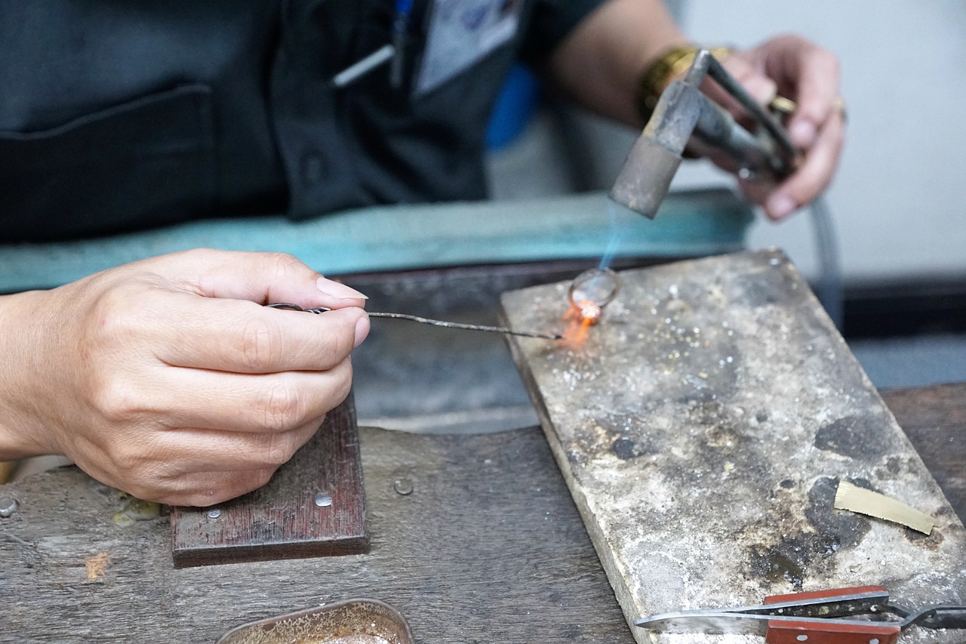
Going straight from the wooden plank near (287, 508) to the surface at (585, 392) covers 11.8 cm.
Taking depth into account, the surface at (152, 450) and the metal rod near (427, 322) are 10.7 cm apart.
The image puts the wooden plank near (287, 508) at a depth of 45.3 cm.
Comparing the surface at (128, 402) and the surface at (720, 408), the more distant object is the surface at (720, 408).
The estimated depth of the metal rod near (427, 322) from the camera is 47.3 cm.
The 3D distance between the surface at (128, 402) and the surface at (720, 408) comes to 21.0 cm.
